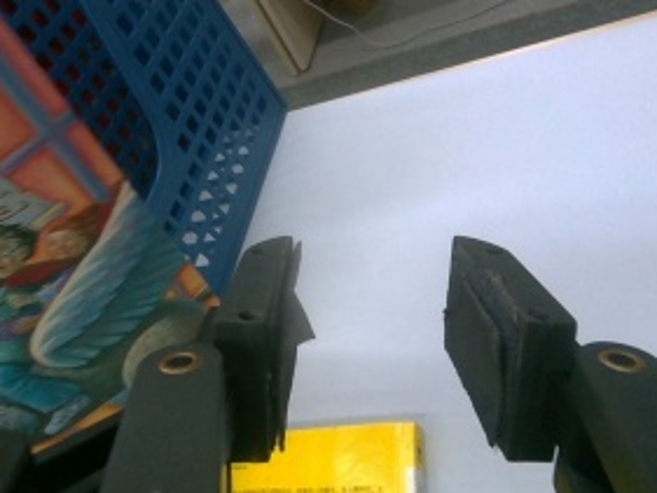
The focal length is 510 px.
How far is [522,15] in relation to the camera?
1.486m

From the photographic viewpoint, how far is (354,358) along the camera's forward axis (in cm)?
28.8

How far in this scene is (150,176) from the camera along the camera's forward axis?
0.423 m

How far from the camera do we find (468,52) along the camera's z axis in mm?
1490

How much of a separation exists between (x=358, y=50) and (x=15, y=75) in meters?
1.716

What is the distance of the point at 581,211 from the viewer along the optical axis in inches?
10.95

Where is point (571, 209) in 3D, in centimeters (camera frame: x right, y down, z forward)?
(13.5, -2.1, 28.1)

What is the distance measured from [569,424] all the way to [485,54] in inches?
61.22

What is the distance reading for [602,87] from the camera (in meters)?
0.322

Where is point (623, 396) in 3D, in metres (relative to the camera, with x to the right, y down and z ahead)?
(0.036, 0.018, 0.062)

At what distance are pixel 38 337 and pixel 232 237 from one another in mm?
186

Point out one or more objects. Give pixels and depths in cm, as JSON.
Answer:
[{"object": "yellow book", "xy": [328, 477], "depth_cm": 23.7}]

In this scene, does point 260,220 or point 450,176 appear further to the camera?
point 260,220

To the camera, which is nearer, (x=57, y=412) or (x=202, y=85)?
(x=57, y=412)

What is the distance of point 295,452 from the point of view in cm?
25.1

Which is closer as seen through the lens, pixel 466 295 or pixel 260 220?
pixel 466 295

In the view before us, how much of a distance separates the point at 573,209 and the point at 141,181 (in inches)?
12.57

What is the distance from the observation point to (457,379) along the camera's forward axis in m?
0.255
